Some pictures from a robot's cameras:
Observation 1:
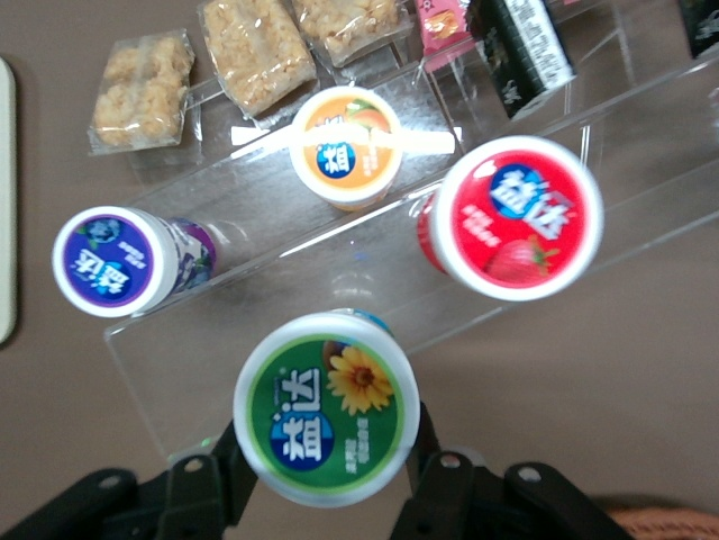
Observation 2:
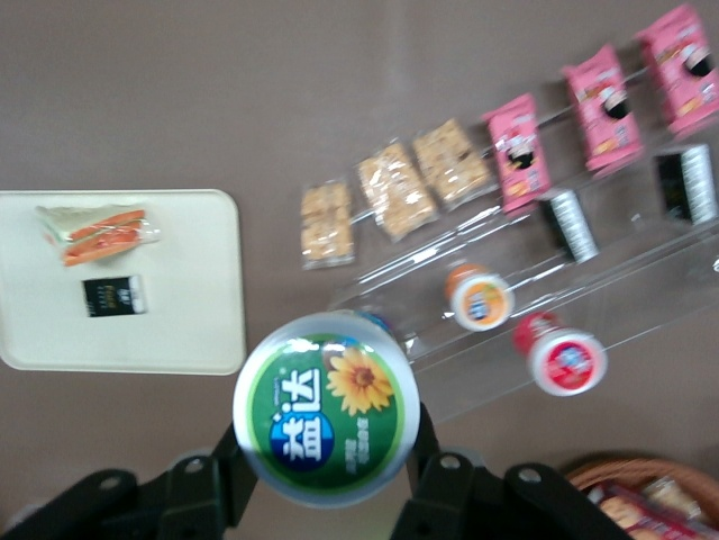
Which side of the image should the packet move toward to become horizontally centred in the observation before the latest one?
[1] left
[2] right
2
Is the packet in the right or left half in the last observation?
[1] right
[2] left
1
